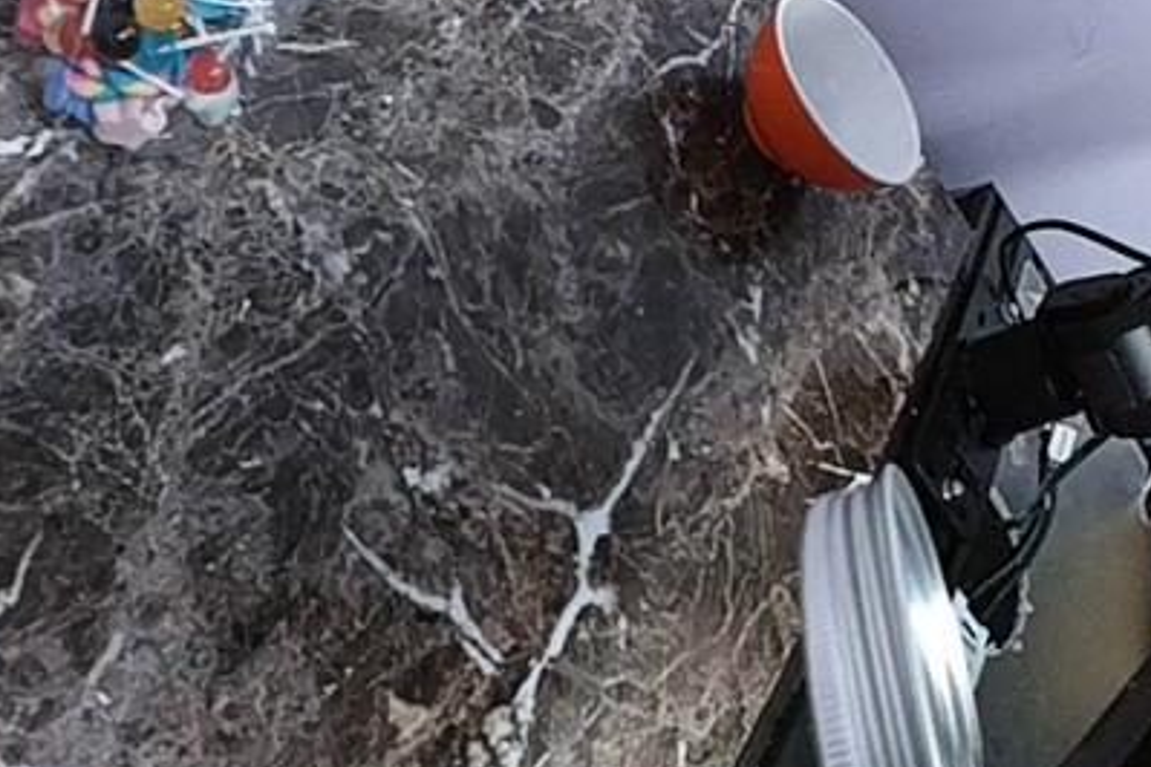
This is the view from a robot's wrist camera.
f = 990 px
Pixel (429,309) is 0.000 metres above the tabletop.
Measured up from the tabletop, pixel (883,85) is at 0.051 metres.
